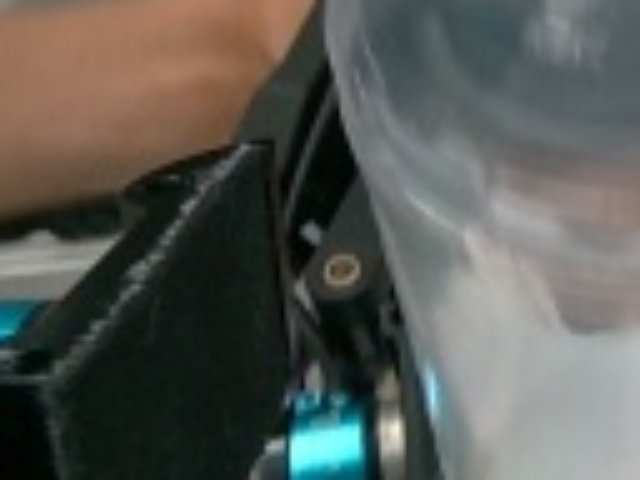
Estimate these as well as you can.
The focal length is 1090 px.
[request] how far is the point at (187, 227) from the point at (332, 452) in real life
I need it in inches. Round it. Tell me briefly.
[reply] The point at (332, 452) and the point at (187, 227) sit about 2 in from each other.
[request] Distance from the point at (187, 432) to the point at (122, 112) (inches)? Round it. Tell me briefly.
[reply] From the point at (122, 112) to the point at (187, 432) it is 11 in.
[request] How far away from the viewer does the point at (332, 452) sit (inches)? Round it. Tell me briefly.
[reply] The depth of the point at (332, 452) is 5 in.
